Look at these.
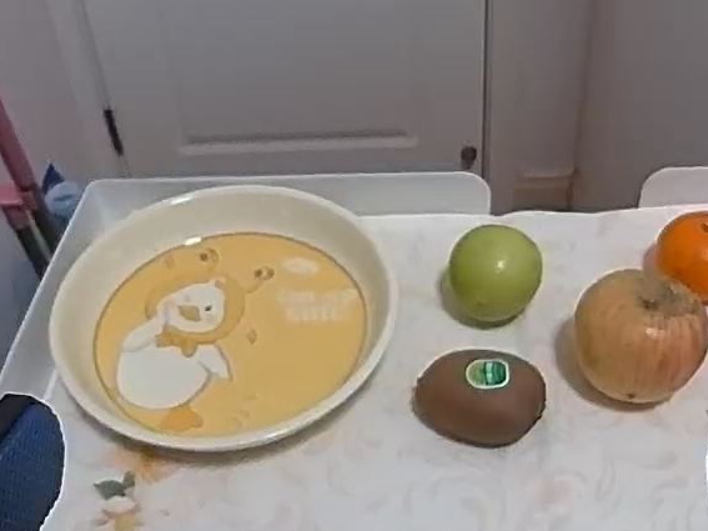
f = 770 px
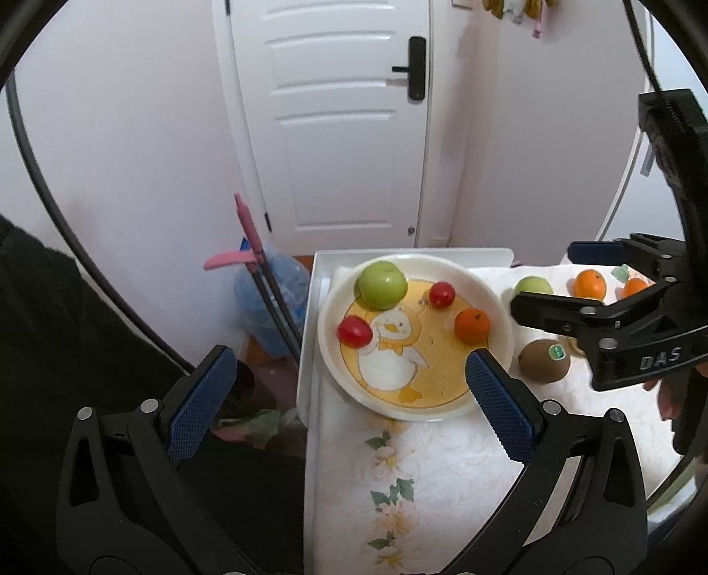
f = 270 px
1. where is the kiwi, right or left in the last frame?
right
